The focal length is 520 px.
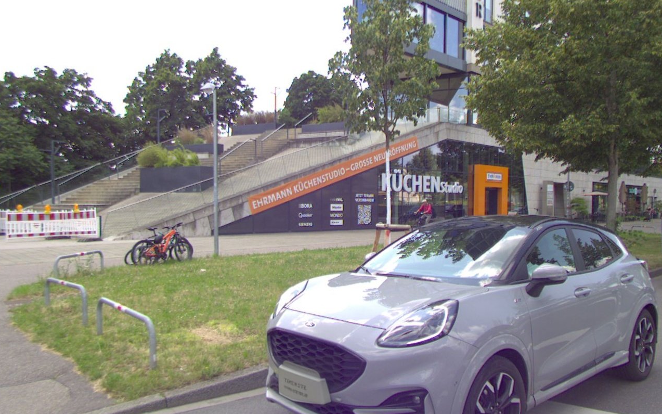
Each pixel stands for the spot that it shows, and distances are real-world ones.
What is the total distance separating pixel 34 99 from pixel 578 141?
40.3 metres

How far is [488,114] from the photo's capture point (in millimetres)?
16449

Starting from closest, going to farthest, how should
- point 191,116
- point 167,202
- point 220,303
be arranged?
point 220,303
point 167,202
point 191,116

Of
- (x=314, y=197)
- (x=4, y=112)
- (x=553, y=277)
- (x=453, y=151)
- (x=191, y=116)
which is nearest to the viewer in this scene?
(x=553, y=277)

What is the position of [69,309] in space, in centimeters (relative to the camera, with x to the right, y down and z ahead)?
(-365, 137, 709)

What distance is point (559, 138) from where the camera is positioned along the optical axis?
1508cm

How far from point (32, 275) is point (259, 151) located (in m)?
20.7

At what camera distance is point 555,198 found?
41659mm

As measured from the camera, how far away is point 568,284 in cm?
393

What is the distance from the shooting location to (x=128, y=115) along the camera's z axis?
49272mm

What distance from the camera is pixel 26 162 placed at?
3838 cm

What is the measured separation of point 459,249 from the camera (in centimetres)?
538

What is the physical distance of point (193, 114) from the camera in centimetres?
5330

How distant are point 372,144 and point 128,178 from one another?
46.5ft

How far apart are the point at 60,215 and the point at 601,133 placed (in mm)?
18841

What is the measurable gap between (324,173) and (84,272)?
16.6 m

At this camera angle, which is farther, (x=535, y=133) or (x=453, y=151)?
(x=453, y=151)

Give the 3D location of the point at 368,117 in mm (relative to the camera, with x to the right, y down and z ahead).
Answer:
(582, -1328, 8004)

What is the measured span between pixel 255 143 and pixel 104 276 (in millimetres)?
22836

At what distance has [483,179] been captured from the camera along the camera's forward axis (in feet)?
113

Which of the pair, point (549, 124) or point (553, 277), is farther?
point (549, 124)

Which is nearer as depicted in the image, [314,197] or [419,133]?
[314,197]

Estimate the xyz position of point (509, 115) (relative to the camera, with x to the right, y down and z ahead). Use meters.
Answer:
(5.44, -2.68, 15.93)
